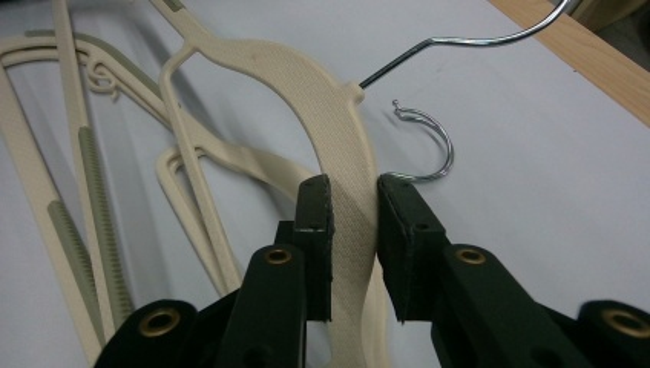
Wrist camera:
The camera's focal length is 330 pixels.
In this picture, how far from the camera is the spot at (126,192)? Roughly 17.3 centimeters.
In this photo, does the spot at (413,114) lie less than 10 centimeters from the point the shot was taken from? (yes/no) No.
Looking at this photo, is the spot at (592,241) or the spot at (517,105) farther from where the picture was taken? The spot at (517,105).
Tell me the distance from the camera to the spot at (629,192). Roughly 19.8 centimeters.
